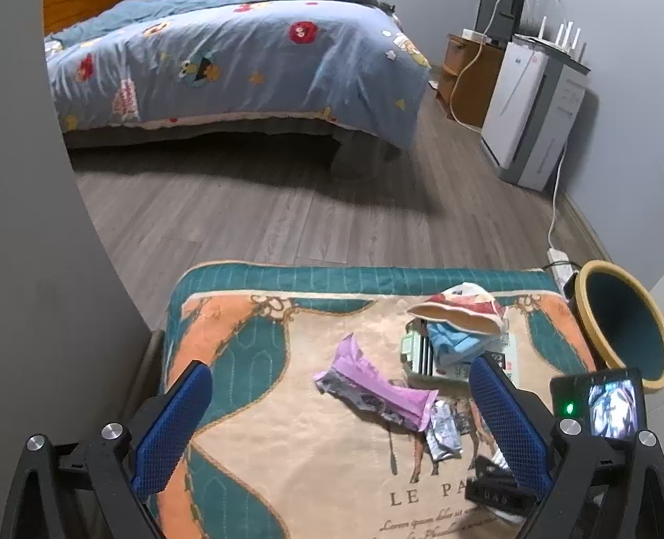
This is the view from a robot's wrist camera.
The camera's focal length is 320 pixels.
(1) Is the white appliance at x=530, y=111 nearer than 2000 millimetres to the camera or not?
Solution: Yes
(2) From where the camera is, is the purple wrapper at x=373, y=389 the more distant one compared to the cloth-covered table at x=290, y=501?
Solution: Yes
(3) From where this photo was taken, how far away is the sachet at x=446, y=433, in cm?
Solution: Roughly 25.9 centimetres.
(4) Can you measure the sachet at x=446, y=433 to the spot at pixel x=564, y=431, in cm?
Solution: It comes to 23.5 centimetres.
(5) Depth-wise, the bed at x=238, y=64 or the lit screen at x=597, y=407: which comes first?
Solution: The nearer one is the lit screen.
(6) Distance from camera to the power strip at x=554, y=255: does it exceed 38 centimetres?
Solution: Yes
